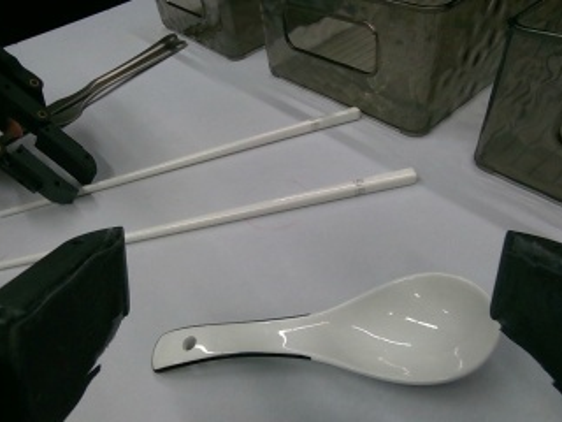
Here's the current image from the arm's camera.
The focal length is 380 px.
Question: What's the straight distance from the spot at (480,276) over to the spot at (97,203) (cm)? A rough figure will do.
Answer: 22

Question: Figure out the depth difference between the spot at (336,210) and the closer spot at (281,400)
Give it in cm. A rough figure will do.
Answer: 6

Question: Compare the spot at (295,336) with the spot at (97,203): which one is closer to the camera?
Answer: spot at (295,336)

Question: Please compare the spot at (480,276) and the spot at (64,123) and say which is nearer to the camera.
Answer: spot at (480,276)

Question: how far away is the spot at (336,210) from the spot at (281,400)
Give it in cm. A rough figure will do.
Answer: 10

Question: Depth estimate for the spot at (431,115), please. Give it in cm. A rough figure will do.
Answer: 23

Question: What's the length of the vector from the spot at (295,336) to the spot at (64,123) (cm)? A rough figure will do.
Answer: 28

